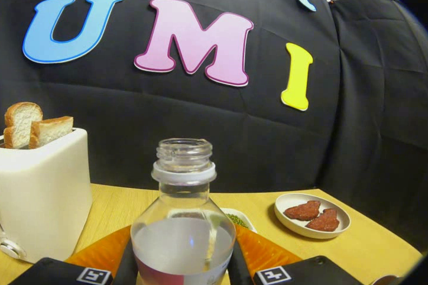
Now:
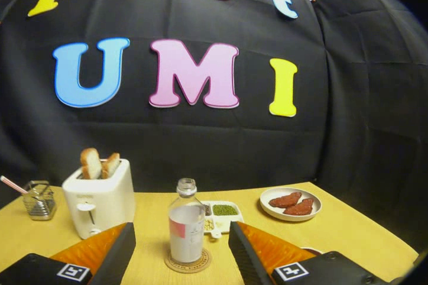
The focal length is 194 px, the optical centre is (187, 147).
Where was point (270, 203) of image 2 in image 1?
[287, 213]
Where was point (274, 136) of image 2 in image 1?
[281, 130]
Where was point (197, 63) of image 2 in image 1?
[203, 28]
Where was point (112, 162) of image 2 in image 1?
[56, 127]
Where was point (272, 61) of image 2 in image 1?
[289, 45]
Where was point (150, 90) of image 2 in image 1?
[138, 50]
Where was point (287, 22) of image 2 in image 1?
[305, 13]
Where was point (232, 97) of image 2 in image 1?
[240, 74]
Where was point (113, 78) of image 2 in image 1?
[94, 32]
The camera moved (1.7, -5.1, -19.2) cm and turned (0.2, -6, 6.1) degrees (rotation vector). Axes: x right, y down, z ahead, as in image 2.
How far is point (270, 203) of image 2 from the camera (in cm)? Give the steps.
In image 1: (287, 213)
Lens distortion: too large to triangulate
Estimated depth ≈ 51.9 cm
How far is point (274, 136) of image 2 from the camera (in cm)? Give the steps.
In image 1: (281, 130)
Lens distortion: too large to triangulate
Estimated depth ≈ 78.6 cm
